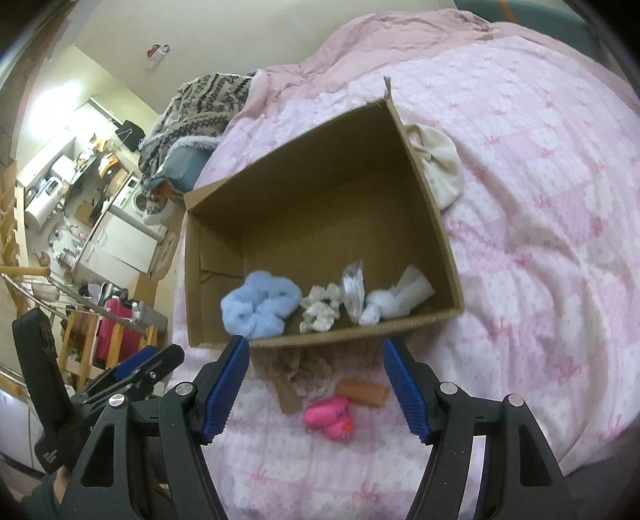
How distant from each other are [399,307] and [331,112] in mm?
611

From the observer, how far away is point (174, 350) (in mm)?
175

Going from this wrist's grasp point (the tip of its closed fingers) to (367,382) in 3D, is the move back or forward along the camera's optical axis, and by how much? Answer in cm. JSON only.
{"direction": "forward", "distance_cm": 8.3}

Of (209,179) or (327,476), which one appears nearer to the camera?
(327,476)

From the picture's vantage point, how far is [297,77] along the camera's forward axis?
3.296 ft

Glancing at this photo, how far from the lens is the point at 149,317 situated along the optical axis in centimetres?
141.5

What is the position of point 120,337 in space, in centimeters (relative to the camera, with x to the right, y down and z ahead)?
(-133.3, 40.4, 122.8)

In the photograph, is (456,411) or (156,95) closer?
(456,411)

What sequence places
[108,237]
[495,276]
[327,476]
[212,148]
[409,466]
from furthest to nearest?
[108,237] → [212,148] → [495,276] → [327,476] → [409,466]

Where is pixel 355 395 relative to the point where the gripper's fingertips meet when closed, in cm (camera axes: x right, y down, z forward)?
(3.4, 7.3, 7.9)

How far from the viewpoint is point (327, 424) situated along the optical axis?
193 mm

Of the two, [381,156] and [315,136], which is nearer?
[315,136]

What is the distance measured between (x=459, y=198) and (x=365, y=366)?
8.97 inches

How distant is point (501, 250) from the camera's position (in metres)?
0.215

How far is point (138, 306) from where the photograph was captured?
1383mm

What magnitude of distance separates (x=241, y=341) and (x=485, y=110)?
0.488 m

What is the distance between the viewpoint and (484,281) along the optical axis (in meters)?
0.202

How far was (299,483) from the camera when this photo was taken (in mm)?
184

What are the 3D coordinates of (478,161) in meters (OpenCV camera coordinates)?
(0.215, -0.155, 0.251)

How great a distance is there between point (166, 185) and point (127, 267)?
2.224 meters

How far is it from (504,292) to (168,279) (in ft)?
7.592

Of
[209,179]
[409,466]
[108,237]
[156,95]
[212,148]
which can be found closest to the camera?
[409,466]

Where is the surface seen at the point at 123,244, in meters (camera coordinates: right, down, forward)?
(-2.129, -0.364, 2.052)

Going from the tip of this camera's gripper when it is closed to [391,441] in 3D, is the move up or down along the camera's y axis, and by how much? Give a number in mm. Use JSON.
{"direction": "down", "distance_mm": 109}

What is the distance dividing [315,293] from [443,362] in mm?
152

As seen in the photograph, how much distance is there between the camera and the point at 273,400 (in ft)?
0.883

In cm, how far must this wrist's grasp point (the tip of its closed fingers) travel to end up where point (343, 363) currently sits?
13.0
